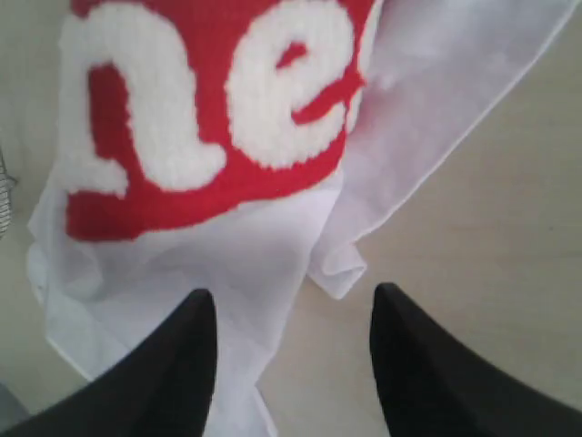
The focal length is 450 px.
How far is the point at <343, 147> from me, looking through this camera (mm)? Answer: 139
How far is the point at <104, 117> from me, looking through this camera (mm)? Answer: 105
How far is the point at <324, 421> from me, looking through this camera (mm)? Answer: 210
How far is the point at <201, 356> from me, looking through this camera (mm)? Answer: 102
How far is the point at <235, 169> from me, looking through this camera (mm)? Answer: 114
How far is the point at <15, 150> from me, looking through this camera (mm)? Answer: 404
